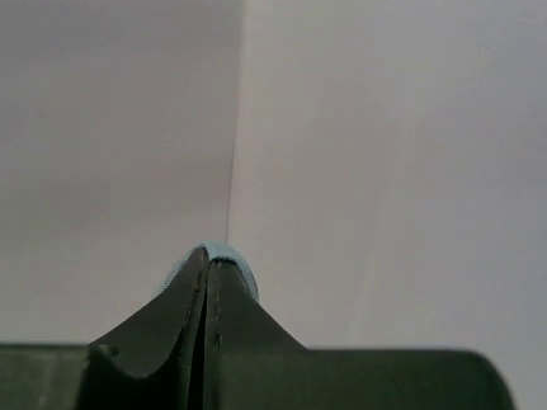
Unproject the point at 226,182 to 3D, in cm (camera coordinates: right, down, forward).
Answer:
(-6.2, -3.0, 64.3)

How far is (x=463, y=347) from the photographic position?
1.261 feet

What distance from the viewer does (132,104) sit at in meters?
0.521

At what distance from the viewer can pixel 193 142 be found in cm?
58.8

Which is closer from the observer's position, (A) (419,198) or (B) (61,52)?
(A) (419,198)

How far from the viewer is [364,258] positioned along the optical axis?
0.456 m

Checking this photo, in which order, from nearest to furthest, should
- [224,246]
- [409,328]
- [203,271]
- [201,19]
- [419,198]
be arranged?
[203,271] → [419,198] → [409,328] → [201,19] → [224,246]

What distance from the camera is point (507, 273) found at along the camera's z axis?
342mm

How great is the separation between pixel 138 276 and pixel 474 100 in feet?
1.480

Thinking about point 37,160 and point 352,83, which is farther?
point 37,160

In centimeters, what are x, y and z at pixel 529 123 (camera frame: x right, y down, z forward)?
(15.3, -4.9, 31.0)

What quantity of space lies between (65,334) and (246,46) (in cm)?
41.3

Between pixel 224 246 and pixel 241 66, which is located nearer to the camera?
pixel 241 66

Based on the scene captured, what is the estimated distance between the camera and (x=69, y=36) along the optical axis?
17.81 inches

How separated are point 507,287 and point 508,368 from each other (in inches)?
2.37

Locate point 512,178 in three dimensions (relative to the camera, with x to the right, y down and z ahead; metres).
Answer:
(0.150, -0.017, 0.326)

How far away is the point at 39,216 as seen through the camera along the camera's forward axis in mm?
517

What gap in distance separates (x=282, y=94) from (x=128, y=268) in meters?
0.290

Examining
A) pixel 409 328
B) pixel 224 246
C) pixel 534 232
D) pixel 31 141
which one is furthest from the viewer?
pixel 224 246

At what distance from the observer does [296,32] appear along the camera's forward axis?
47.4cm

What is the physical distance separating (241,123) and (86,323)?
1.042 ft

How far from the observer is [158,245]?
2.051ft

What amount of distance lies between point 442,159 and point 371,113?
0.077 m
